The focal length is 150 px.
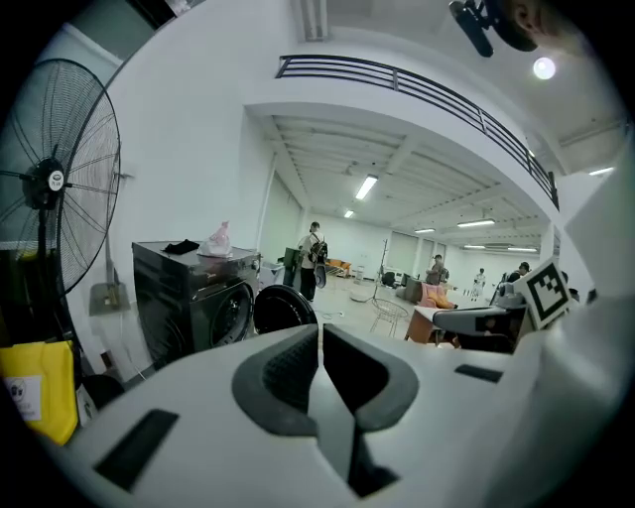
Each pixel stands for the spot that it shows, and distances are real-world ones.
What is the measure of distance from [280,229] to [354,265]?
8.892 feet

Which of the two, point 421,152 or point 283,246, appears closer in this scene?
point 421,152

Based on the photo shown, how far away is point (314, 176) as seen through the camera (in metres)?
3.365

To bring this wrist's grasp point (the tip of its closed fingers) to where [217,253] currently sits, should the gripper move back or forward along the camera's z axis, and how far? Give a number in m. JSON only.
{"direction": "forward", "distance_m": 0.477}

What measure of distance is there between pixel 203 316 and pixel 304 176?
369.5 centimetres

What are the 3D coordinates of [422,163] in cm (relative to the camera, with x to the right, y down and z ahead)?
(163.9, -141.8, 185.1)

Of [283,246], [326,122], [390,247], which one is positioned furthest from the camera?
[390,247]

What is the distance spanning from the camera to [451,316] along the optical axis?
14.8 centimetres

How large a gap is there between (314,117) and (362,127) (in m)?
0.634

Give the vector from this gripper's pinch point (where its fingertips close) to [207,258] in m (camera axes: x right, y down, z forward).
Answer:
(-0.476, -0.032, 0.446)

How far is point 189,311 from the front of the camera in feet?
1.367

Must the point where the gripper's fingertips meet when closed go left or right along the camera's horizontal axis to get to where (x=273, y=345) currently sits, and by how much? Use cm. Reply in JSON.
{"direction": "left", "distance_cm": 3.3}

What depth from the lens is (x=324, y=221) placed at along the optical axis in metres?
5.054

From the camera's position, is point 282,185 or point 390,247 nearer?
point 282,185

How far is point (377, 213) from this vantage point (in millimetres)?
4811

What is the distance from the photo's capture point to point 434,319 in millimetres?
166

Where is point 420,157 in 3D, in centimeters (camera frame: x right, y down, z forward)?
(153.0, -143.8, 174.3)

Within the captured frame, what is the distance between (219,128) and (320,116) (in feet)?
3.981

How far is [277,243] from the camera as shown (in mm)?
3750

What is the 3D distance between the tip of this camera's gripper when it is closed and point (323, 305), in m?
3.087

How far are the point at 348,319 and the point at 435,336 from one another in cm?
148.2

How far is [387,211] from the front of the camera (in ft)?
14.665

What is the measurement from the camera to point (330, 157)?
95.87 inches

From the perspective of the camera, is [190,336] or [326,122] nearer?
[190,336]

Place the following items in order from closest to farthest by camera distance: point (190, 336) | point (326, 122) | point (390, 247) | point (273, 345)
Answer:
point (273, 345), point (190, 336), point (326, 122), point (390, 247)

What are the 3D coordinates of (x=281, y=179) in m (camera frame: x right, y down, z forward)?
(-0.804, -1.659, 3.077)

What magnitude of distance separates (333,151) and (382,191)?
5.705 ft
